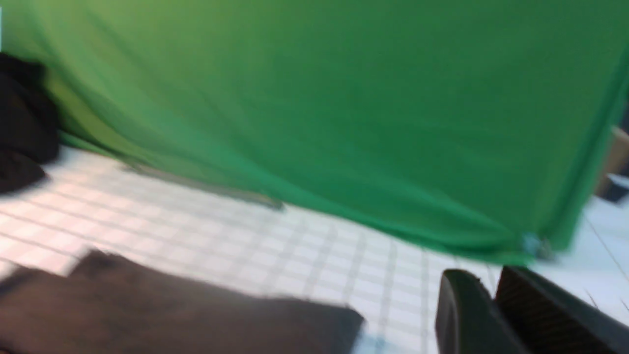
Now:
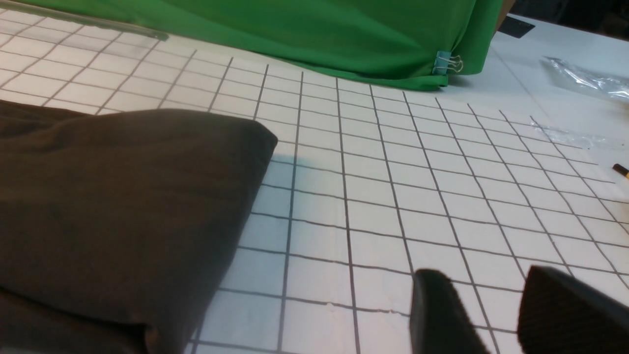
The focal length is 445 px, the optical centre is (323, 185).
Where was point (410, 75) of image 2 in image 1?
[495, 250]
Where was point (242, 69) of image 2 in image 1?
[341, 241]
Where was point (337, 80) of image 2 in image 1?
[424, 253]
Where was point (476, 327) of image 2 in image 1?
out of view
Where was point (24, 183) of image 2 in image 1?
out of view
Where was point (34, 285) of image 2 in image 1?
out of view
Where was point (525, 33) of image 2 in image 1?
[624, 197]
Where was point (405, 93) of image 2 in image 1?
[490, 270]
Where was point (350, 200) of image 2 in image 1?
out of view
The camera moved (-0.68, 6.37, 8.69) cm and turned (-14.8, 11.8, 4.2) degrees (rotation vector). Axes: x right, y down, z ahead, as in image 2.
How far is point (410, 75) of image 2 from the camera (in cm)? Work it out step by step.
In image 1: (495, 250)
Lens distortion: small
With the camera's turn undone = (495, 250) rotated by (14.8, -11.8, -4.2) degrees = (396, 125)
Shift in y = 125 - 75 = 50 px
Pixels from centre = 125 - 185 = -60 px
Depth = (focal length * move down - pixels from centre * move ahead) / shift = (445 * 6.37 - (-60) * 8.69) / 50 = (2834.65 - (-521.4)) / 50 = 3356.05 / 50 = 67.1 cm
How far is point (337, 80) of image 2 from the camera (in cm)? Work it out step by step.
In image 1: (424, 253)
Lens distortion: small
With the camera's turn undone = (424, 253) rotated by (14.8, -11.8, -4.2) degrees = (330, 133)
Shift in y = 133 - 80 = 53 px
Pixels from centre = 133 - 185 = -52 px
Depth = (focal length * move down - pixels from centre * move ahead) / shift = (445 * 6.37 - (-52) * 8.69) / 53 = (2834.65 - (-451.88)) / 53 = 3286.53 / 53 = 62.0 cm
